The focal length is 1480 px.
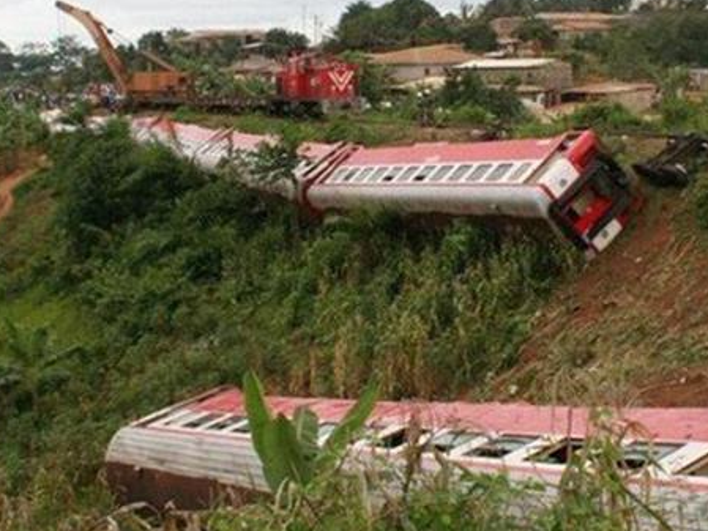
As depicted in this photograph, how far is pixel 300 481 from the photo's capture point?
25.8 ft

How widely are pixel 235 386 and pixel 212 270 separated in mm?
6440

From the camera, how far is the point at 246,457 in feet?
35.9

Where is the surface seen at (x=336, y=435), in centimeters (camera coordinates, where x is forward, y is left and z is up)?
(787, 9, -91)

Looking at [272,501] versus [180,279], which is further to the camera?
[180,279]

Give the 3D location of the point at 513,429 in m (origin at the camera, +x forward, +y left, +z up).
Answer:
(9.50, -1.03, -1.06)

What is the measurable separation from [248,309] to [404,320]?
4.34 metres

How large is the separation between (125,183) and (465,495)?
19.9 metres

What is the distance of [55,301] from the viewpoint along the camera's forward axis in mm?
25337

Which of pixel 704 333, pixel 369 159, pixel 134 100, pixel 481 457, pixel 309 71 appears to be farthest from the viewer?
pixel 134 100

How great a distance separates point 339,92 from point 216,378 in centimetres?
1638

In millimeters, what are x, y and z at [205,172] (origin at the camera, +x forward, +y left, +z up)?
(24974, 2493, 1568)

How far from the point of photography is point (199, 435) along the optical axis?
11.9 m

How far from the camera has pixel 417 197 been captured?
17.4 meters

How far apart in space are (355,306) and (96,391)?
4.24 meters

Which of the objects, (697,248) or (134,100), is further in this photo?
(134,100)

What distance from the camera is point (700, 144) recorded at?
16.6 metres

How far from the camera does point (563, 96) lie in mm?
43141

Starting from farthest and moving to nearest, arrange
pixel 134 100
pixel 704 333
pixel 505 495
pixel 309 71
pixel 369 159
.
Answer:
pixel 134 100 → pixel 309 71 → pixel 369 159 → pixel 704 333 → pixel 505 495

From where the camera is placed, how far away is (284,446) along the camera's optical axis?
26.6 feet

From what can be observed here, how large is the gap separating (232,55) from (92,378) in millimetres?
56845

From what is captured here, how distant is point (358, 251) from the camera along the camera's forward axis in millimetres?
18560

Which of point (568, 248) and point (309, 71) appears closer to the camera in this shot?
point (568, 248)
